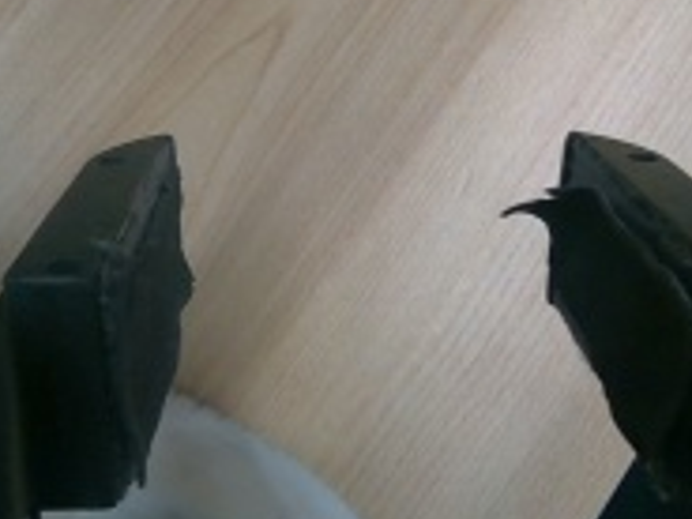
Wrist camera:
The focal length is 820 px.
What distance separates point column 426, row 9 from the camera? (Unit: mm) Roughly is fine. Reply in plain English.

The depth is 189 mm.

What distance is point column 453, row 272 from the camera at? (Unit: mm) Roughly is fine. Reply in plain English.

That's 190 mm.

how much farther is point column 460, row 242 compared to point column 62, row 404
(Unit: mm) Roughly is fine. Reply in plain English.

Looks like 113 mm.

what's the real distance point column 216, row 99 to point column 460, row 69
(Unit: mm) Roughly is fine. Reply in plain English.

Around 57 mm.

Estimate how far from the lens point column 276, row 351 is. (Unit: mm) Roughly is fine. Reply in plain English.

Somewhere near 184 mm.

